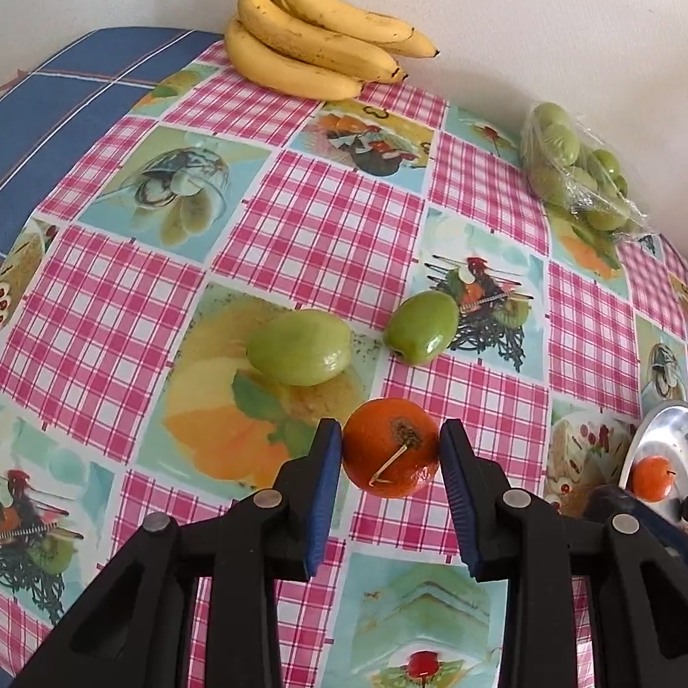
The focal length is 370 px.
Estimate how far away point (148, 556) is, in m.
0.054
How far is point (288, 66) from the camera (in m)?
0.275
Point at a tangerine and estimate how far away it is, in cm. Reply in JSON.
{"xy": [652, 477], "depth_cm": 22.6}
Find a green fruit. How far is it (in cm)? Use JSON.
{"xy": [303, 346], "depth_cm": 17.6}
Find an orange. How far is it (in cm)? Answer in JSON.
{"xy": [383, 425], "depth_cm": 11.8}
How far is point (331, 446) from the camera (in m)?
0.104
